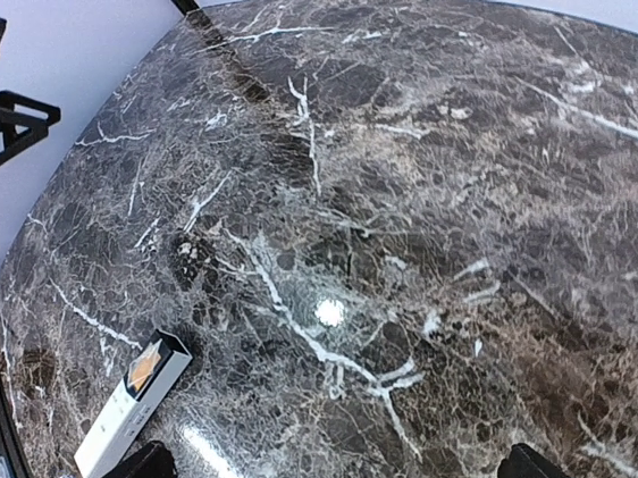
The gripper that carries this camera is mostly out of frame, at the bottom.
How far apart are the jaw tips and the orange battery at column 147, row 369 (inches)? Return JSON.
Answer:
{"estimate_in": 8.6}
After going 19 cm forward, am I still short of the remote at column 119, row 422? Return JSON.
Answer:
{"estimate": false}
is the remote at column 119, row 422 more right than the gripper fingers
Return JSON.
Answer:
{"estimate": false}
